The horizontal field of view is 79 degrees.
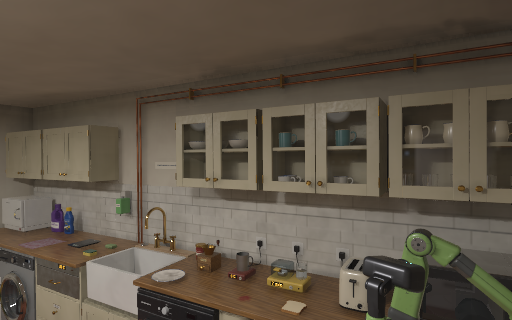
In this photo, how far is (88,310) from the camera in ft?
7.356

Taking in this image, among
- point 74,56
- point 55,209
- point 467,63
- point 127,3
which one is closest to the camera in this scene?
point 127,3

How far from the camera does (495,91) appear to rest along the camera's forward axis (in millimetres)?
1315

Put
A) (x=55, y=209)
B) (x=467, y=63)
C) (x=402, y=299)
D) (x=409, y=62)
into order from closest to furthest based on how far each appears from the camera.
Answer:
1. (x=402, y=299)
2. (x=467, y=63)
3. (x=409, y=62)
4. (x=55, y=209)

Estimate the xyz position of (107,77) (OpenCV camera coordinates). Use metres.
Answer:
(-1.130, -0.628, 2.366)

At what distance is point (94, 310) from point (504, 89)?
8.959 feet

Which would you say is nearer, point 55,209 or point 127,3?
point 127,3

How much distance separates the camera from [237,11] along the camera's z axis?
1.314 m

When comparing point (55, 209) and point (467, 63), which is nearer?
point (467, 63)

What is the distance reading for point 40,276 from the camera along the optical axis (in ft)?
8.386

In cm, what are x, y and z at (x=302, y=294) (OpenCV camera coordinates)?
(25.8, 74.6, 172.6)

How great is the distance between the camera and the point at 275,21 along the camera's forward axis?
141.4 cm

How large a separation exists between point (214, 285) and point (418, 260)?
1277 millimetres

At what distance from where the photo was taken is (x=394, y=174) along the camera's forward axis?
1512mm

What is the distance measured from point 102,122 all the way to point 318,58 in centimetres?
225.5

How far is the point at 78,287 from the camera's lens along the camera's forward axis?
2.296 meters

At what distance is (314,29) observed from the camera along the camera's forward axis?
4.943ft

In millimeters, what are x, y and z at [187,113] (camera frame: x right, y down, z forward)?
(-563, -382, 2554)

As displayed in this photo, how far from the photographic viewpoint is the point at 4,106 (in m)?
3.501

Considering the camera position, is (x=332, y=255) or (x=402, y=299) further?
(x=332, y=255)

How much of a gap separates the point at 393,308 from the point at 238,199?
147.9cm

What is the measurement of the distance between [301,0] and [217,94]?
1.276 metres

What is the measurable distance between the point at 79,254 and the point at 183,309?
124.0cm
